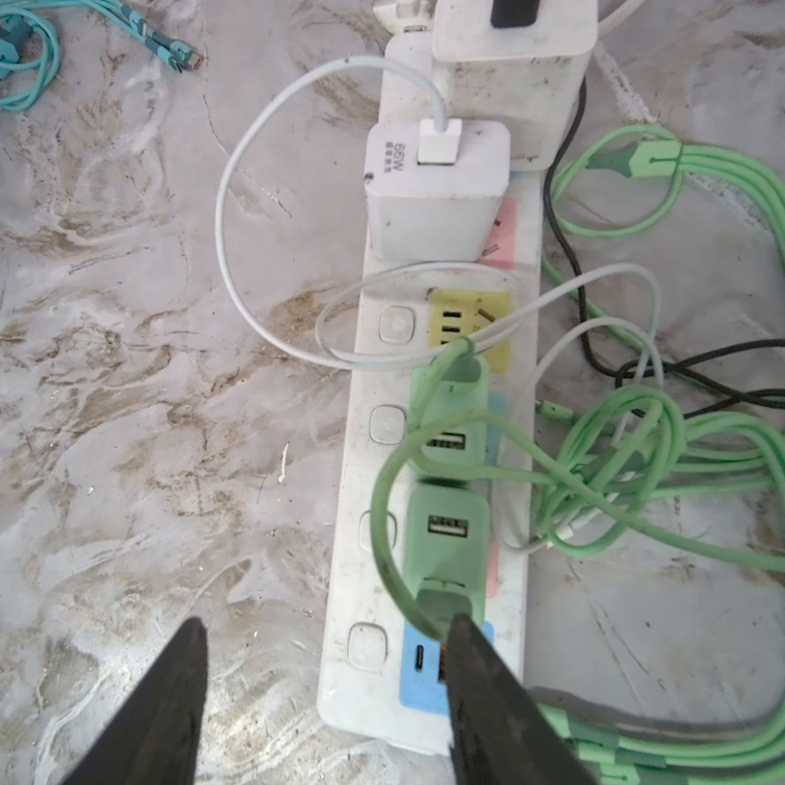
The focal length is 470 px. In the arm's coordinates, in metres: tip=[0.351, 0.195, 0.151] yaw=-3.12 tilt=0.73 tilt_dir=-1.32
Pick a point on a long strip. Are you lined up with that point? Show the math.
Long strip: at (363, 590)
Where the gripper would land if lowered straight down: (380, 571)
Gap right in the picture ≈ -0.007 m
Gap up in the picture ≈ -0.007 m
Picture right, in the arm's axes = (cos(yaw), sin(yaw)) = (cos(-3.12), sin(-3.12)) = (-1.000, -0.022)
Picture up, in the arm's axes = (-sin(yaw), cos(yaw)) = (0.022, -1.000)
Move = gap right × picture right + gap up × picture up = -0.007 × (-1.000, -0.022) + (-0.007) × (0.022, -1.000) = (0.007, 0.007) m
Goal = tip + move = (0.351, 0.195) + (0.007, 0.007) = (0.358, 0.202) m
Distance to move = √(0.007² + 0.007²) = 0.010 m
Lined up (within 0.02 m)? 0.010 < 0.02, so yes
